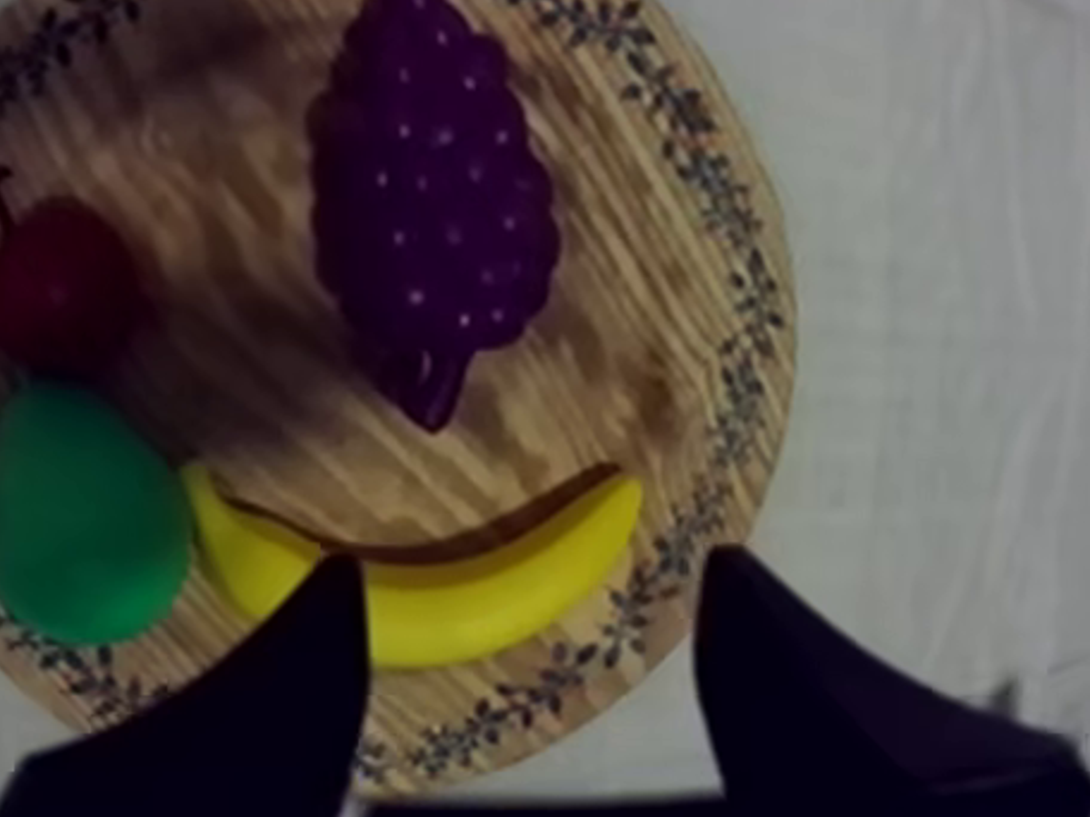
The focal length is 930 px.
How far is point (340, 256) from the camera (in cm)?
27.2
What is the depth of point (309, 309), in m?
0.298
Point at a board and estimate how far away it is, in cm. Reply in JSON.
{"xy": [723, 388], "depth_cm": 33.4}
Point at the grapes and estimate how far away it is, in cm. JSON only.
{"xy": [426, 182], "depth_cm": 25.4}
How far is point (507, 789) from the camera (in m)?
0.343
